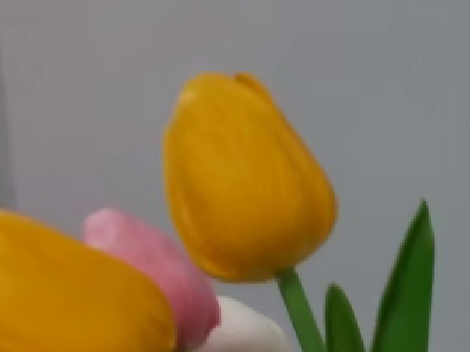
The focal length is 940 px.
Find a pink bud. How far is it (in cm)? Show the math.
Position in the image: (112, 231)
Endpoints: (101, 210), (209, 331)
Size in pixels = √((209 - 101)² + (331 - 210)²) = 162 px
True size ≈ 4.2 cm
Depth = focal length × true size / size in pixels = 940 × 4.2 / 162 = 24.4 cm
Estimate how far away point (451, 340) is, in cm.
83.2
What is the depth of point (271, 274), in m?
0.200
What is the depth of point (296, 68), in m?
0.735
